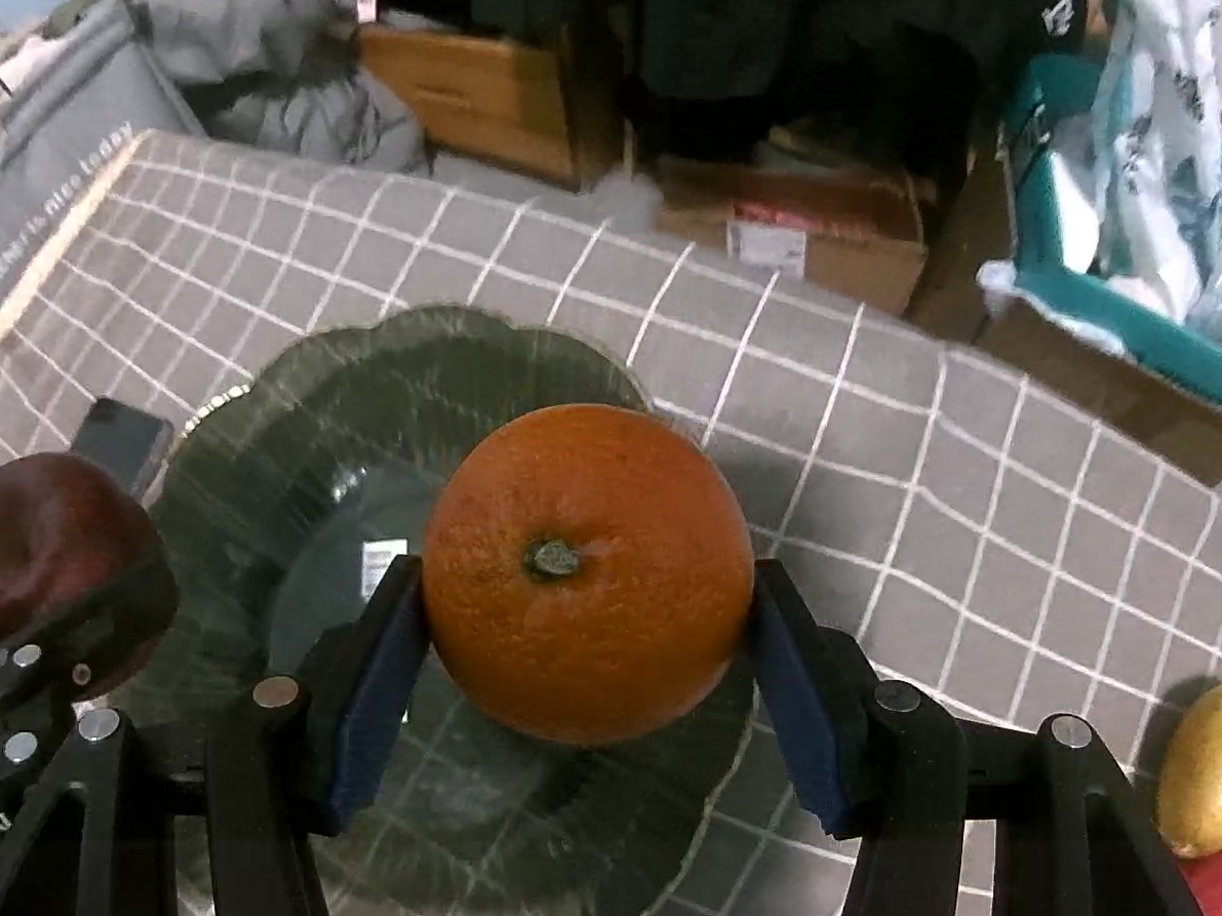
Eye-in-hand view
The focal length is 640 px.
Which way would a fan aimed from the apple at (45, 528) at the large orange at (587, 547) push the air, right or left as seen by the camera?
right
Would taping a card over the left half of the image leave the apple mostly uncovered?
no
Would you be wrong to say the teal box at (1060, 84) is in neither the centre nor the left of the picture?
no
